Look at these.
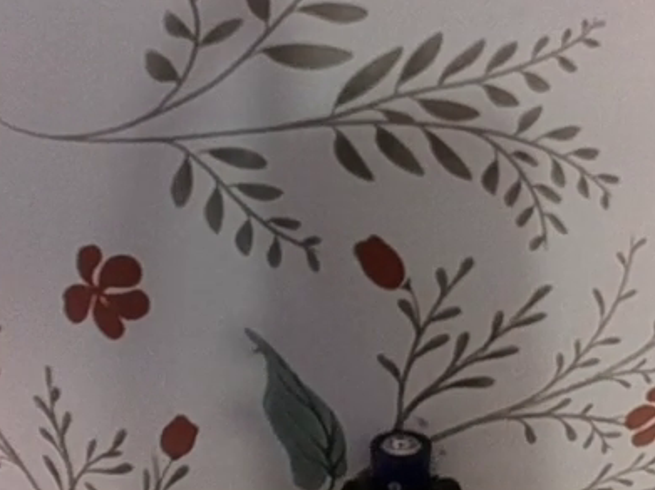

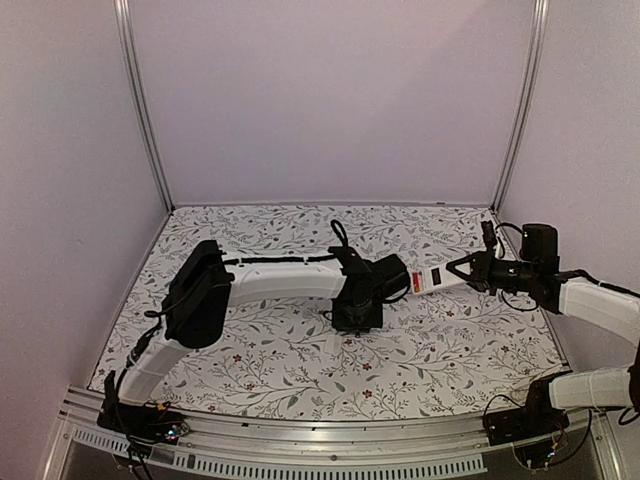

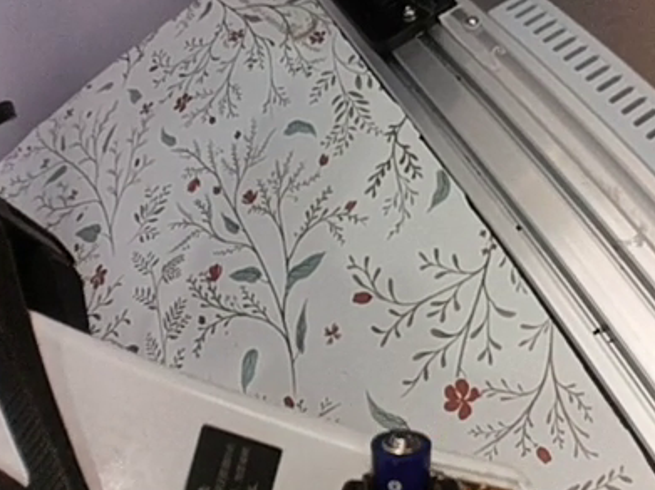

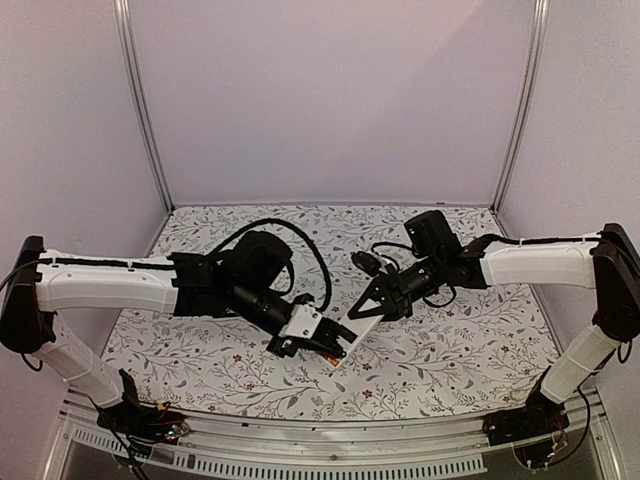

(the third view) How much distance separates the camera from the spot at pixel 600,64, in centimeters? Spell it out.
Thirty-one centimetres.
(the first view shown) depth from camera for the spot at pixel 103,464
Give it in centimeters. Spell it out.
Ten centimetres.
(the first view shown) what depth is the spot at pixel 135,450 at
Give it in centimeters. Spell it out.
Ten centimetres.
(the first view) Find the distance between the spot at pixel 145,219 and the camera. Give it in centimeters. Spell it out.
Nine centimetres.
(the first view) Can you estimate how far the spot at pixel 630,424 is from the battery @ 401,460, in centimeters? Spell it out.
Five centimetres.
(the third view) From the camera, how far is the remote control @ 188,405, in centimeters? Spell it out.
Eleven centimetres.
